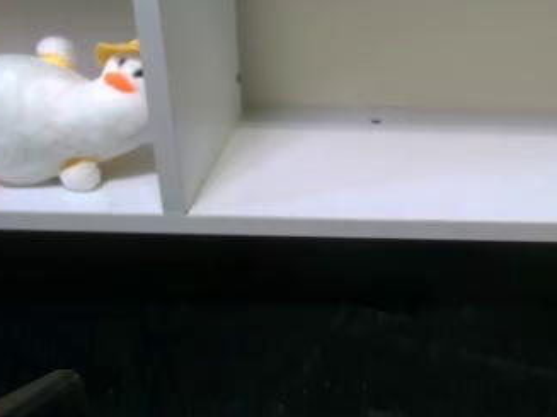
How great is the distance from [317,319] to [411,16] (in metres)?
0.240

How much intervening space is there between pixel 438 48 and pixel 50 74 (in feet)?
0.902

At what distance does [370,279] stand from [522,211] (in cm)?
13.5

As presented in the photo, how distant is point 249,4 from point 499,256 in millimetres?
276

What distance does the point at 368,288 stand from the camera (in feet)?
1.305

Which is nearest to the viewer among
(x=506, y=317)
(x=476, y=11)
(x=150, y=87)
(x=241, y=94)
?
(x=150, y=87)

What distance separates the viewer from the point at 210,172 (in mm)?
363

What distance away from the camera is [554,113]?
43.3 centimetres

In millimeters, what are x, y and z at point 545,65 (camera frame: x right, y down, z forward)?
(214, -115, 421)

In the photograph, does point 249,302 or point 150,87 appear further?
point 249,302

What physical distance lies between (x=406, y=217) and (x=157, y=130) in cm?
14.0

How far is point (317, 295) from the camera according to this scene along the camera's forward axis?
0.396 meters

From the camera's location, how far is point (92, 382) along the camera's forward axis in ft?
1.117

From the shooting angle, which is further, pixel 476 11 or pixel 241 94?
pixel 241 94

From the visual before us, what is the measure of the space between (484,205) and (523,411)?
4.61 inches

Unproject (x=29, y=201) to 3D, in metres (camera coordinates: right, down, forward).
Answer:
(-0.137, -0.004, 0.335)

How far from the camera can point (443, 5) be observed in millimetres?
414

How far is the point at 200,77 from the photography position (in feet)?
1.129

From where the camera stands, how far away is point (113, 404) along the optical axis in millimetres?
325

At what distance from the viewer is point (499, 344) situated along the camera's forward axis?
33.7cm

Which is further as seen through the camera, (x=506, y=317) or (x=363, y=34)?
(x=363, y=34)

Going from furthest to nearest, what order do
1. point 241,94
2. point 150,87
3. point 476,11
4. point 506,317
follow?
point 241,94 → point 476,11 → point 506,317 → point 150,87

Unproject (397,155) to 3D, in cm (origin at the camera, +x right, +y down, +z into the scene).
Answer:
(8.3, -3.6, 37.7)
